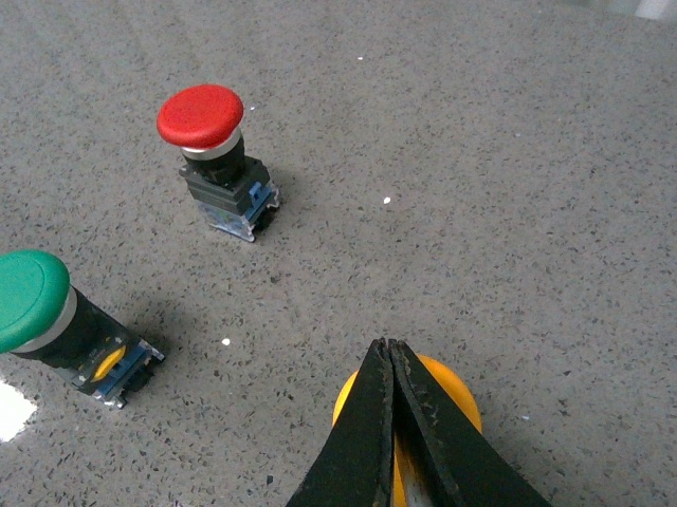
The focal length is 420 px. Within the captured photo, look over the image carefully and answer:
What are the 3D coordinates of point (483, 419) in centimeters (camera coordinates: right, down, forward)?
(6.1, 6.8, 17.7)

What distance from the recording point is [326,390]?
0.616 feet

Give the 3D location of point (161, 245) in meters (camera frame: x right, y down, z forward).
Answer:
(-0.102, -0.007, 0.241)

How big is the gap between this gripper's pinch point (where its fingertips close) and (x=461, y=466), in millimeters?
40

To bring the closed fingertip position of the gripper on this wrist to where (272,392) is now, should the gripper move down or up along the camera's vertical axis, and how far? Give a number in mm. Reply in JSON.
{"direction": "down", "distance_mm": 38}

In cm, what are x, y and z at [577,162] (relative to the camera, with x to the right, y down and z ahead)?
(14.3, -5.8, 25.1)

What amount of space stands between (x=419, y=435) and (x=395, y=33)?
0.341m

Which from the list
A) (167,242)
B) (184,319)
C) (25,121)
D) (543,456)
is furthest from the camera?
(25,121)

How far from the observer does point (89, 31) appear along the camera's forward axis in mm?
379

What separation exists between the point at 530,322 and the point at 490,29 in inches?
9.86

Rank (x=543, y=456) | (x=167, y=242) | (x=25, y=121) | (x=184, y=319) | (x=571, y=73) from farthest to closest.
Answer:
(x=25, y=121) > (x=571, y=73) > (x=167, y=242) > (x=184, y=319) > (x=543, y=456)

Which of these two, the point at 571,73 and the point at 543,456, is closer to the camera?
the point at 543,456

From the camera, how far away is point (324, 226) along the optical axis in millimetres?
239

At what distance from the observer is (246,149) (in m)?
0.279

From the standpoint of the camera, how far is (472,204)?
240 mm

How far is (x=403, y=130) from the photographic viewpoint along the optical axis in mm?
276

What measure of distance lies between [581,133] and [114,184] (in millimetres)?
300

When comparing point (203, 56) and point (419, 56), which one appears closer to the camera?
point (419, 56)

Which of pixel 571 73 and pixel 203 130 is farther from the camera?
pixel 571 73

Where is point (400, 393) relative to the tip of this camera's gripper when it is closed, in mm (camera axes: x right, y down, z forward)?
(4, 4, -19)

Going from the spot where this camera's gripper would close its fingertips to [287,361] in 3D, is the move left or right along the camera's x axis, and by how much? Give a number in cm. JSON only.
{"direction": "left", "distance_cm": 3.2}

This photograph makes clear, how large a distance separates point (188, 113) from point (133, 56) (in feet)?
0.736

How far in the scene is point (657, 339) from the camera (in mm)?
190

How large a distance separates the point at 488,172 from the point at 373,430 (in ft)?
0.708

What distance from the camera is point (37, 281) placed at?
0.139m

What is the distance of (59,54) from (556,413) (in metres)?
0.455

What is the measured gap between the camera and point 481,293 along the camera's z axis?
209 millimetres
